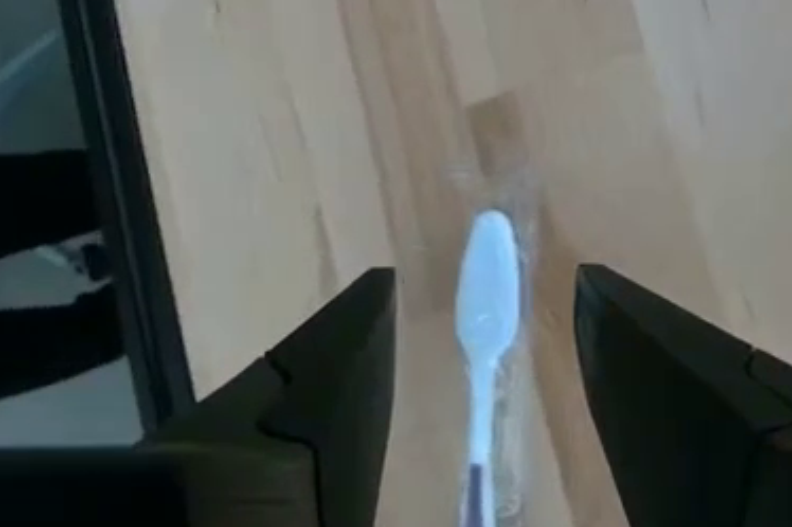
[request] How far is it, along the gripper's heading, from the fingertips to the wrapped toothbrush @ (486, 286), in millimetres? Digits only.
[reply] 41
